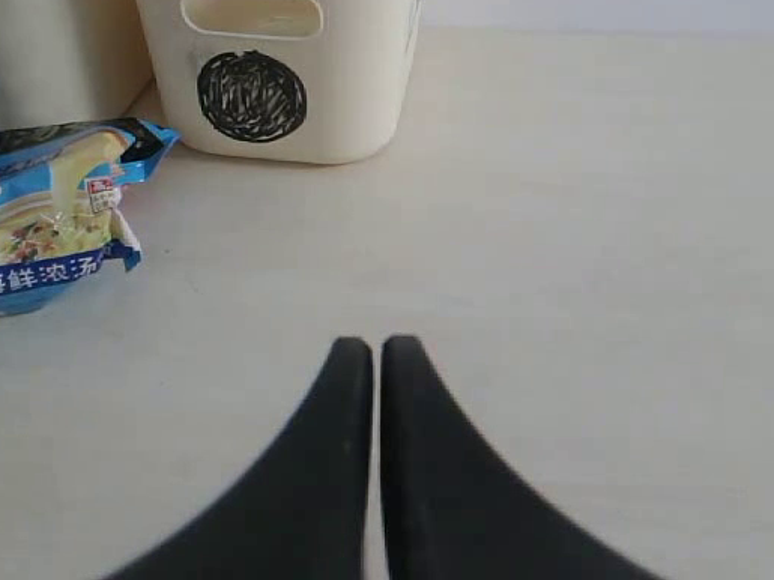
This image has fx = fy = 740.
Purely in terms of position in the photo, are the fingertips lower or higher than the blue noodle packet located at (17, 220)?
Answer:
Lower.
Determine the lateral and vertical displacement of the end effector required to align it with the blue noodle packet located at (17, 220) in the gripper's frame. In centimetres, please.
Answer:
Left 16.9 centimetres, down 6.3 centimetres.
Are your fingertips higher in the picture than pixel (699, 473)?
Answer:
Yes.
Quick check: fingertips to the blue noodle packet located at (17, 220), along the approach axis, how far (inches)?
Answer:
About 8.7 inches.
